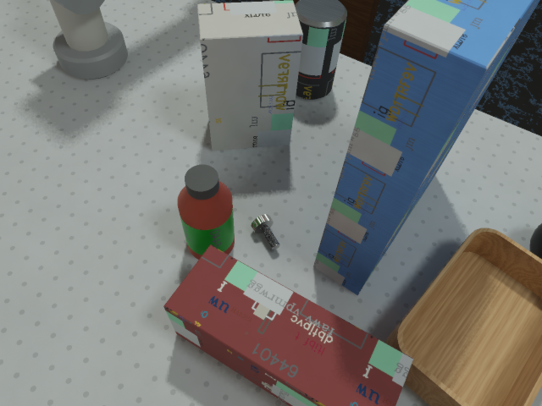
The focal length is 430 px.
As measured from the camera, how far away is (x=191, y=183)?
37.5 centimetres

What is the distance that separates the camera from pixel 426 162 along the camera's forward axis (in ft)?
0.878

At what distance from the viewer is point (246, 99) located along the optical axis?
1.584 ft

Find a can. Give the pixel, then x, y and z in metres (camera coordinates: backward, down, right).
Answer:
[319, 46], at (-0.529, -0.194, 0.060)

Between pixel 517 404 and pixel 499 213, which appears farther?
pixel 499 213

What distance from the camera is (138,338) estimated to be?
16.29 inches

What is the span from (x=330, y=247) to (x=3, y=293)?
1.088 ft

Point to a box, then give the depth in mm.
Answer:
[283,337], 343 mm

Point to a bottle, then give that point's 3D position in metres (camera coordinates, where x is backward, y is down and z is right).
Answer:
(206, 211), at (-0.389, 0.008, -0.059)

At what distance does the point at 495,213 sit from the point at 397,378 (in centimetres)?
28.0

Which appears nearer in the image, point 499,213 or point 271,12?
point 271,12

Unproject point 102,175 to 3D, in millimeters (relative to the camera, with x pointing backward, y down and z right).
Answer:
(-519, -33, -204)

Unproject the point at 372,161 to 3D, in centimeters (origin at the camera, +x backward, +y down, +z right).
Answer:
(-29.6, -2.8, 7.0)

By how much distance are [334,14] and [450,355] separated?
0.400m

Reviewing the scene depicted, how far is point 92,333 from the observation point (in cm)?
41.5

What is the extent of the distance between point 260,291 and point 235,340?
4.6cm

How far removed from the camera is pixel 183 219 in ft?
1.328

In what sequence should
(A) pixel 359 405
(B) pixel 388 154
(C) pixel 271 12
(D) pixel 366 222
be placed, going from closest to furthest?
1. (B) pixel 388 154
2. (A) pixel 359 405
3. (D) pixel 366 222
4. (C) pixel 271 12

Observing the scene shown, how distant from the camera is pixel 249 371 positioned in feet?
1.203

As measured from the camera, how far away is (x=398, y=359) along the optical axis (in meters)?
0.337
